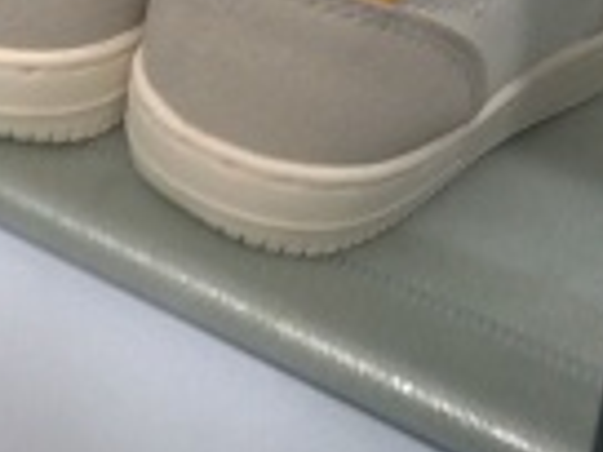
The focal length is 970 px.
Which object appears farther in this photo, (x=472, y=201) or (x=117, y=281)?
(x=472, y=201)

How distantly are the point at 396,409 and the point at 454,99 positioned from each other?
5.4 centimetres

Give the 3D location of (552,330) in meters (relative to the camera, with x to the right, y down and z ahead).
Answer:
(0.043, 0.019, 0.182)

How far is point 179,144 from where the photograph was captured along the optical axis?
0.563ft

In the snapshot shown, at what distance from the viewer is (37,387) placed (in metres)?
0.16

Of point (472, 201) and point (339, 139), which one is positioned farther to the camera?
point (472, 201)

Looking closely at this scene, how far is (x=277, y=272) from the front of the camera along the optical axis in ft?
0.59

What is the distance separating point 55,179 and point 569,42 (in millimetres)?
105

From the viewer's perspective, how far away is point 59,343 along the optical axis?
0.16 metres

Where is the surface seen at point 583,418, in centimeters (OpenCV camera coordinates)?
(4.5, 3.2, 16.6)

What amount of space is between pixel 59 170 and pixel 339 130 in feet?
0.19

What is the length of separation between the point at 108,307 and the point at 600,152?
11.3cm

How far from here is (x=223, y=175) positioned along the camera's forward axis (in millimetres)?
169

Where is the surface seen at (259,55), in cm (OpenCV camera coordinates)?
(-0.7, -2.7, 15.9)

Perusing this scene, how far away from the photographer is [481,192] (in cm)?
20.7

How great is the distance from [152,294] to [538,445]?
6.9 cm

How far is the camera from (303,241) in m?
0.18

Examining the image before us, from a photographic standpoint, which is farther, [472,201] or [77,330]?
[472,201]

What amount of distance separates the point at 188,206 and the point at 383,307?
4.0 cm

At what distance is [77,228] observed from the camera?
17.7cm

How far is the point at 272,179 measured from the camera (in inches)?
6.59
